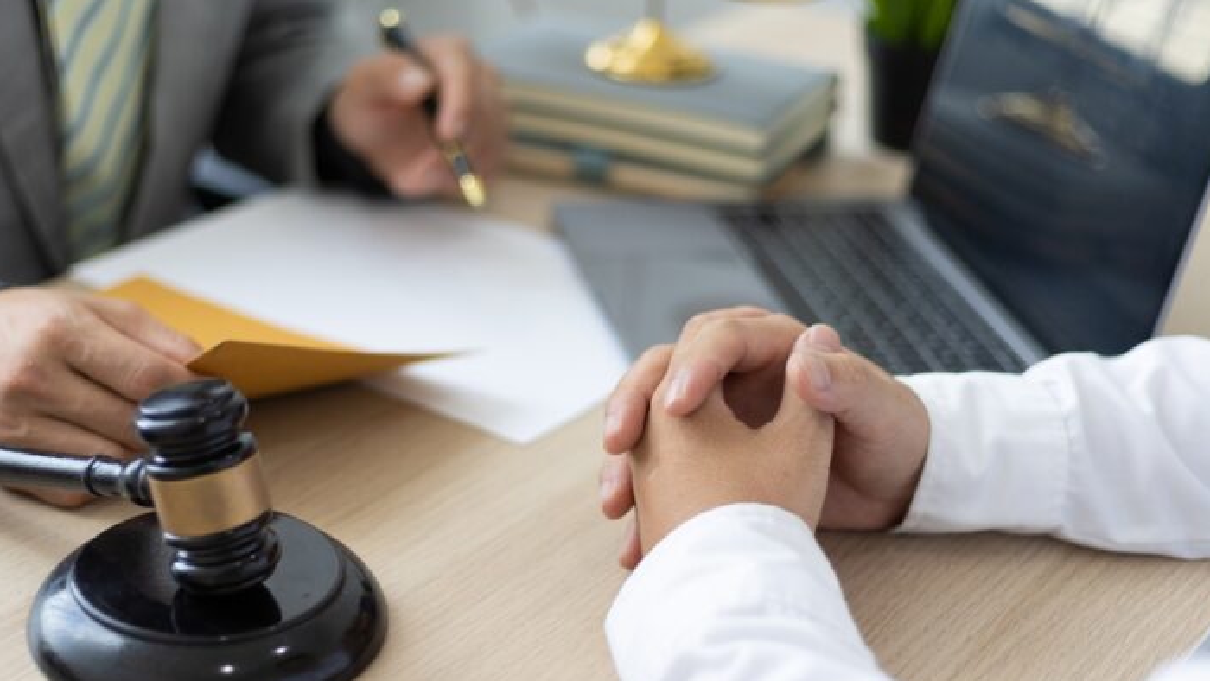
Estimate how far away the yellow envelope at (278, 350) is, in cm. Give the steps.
Opposite edges: (109, 286), (420, 363)
Physical size ≈ 19.3 cm
Size in pixels = √((420 − 109)² + (363 − 286)²) = 320 px
Focal length ≈ 1580 px
Distance from the camera = focal length × physical size / size in pixels = 1580 × 19.3 / 320 = 95.3 cm
